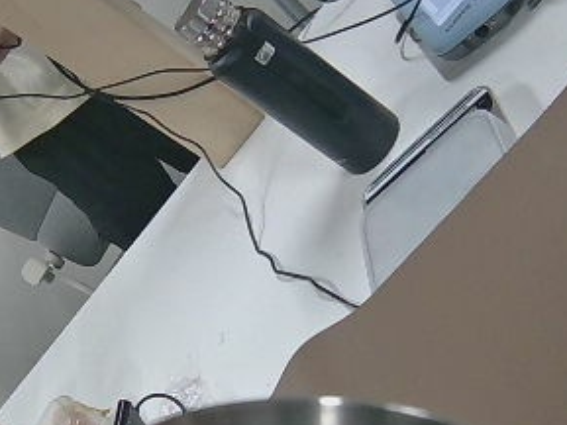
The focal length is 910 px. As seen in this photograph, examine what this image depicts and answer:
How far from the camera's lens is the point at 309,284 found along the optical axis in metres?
0.859

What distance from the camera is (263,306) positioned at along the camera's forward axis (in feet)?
2.968

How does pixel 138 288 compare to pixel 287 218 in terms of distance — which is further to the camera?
pixel 138 288

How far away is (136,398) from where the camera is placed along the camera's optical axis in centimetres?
102.6

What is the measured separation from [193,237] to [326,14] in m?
0.329

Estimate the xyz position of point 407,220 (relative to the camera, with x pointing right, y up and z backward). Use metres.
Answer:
(0.096, -0.006, -0.723)

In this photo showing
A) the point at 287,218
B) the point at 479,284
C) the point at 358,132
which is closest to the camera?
the point at 479,284

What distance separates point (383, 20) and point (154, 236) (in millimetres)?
436

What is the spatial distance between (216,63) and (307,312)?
0.238 metres

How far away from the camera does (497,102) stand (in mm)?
746

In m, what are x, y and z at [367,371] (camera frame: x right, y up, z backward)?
(0.050, -0.094, -0.538)

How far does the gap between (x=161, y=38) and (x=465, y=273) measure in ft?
2.202

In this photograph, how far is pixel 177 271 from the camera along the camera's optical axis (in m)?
1.127

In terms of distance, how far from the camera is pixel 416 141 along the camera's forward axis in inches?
31.47

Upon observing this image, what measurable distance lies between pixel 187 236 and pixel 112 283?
0.194 meters

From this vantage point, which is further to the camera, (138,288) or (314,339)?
(138,288)

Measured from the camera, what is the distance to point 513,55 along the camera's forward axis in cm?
79.7

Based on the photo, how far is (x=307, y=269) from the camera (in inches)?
34.58

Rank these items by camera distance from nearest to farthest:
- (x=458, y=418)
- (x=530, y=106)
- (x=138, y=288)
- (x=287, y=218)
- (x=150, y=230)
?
(x=458, y=418) < (x=530, y=106) < (x=287, y=218) < (x=138, y=288) < (x=150, y=230)

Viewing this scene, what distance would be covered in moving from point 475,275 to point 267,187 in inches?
21.79

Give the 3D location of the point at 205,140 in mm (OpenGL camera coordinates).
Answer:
(-99, 91, -1155)

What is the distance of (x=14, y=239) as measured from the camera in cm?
255.8

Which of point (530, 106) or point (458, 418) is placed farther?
point (530, 106)
